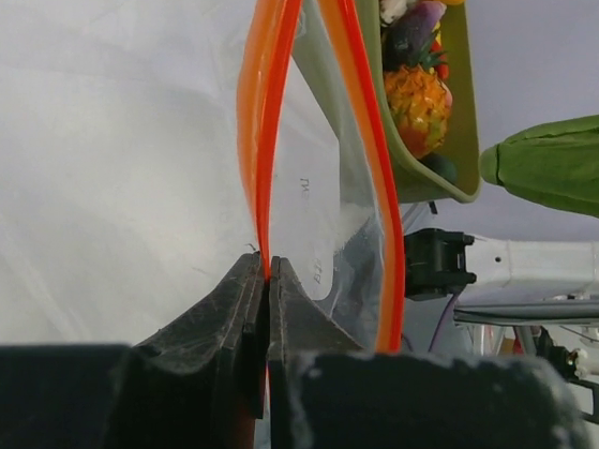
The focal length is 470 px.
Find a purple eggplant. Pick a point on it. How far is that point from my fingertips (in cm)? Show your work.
Where the fingertips would meet: pixel (268, 263), depth ≈ 14.9 cm
Purple eggplant: pixel (408, 38), depth ≈ 51.7 cm
Ahead = object depth − fingertip depth = 51.7 − 14.9 = 36.8 cm
Right of the fingertips ≈ 14.4 cm
Down from the fingertips ≈ -21.1 cm
Distance = √(ahead² + right² + down²) = √(36.8² + 14.4² + (-21.1)²) = 44.8 cm
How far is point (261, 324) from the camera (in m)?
0.108
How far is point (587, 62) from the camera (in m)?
0.668
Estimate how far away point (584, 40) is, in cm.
65.6
